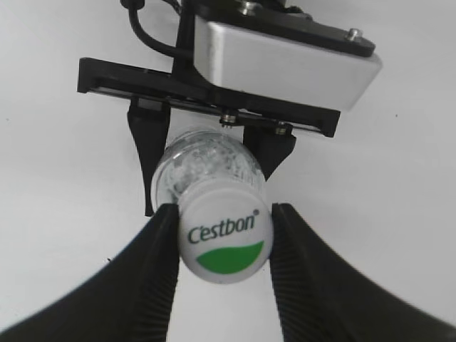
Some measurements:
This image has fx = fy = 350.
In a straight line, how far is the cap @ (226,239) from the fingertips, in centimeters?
1.4 cm
